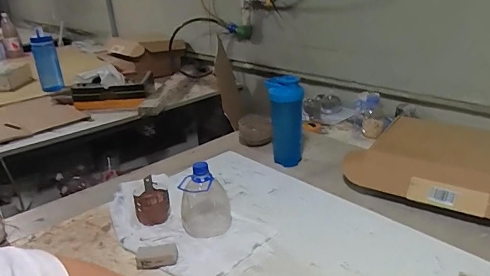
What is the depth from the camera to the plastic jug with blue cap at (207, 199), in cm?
78.7
